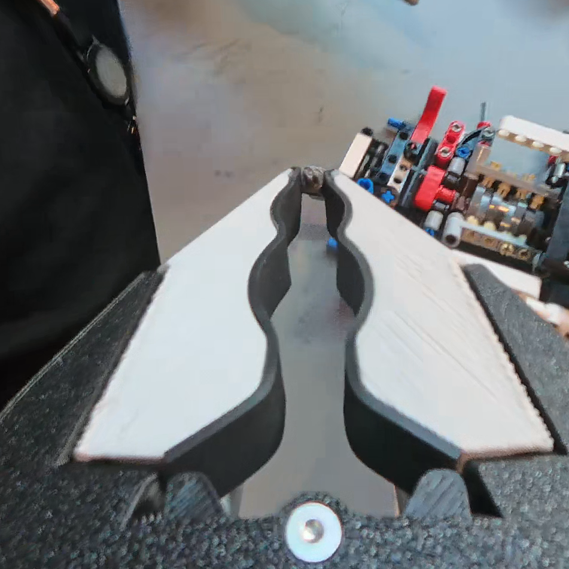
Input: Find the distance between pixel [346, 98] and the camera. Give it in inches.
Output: 10.7 in.
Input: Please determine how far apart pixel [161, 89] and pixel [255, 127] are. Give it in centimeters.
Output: 6.5 cm.
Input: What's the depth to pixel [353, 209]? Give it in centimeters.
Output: 11.3 cm.
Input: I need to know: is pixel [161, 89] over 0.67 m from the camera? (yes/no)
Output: No.
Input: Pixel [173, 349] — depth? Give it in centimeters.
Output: 8.2 cm.
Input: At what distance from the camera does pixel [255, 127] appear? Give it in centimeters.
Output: 27.2 cm.
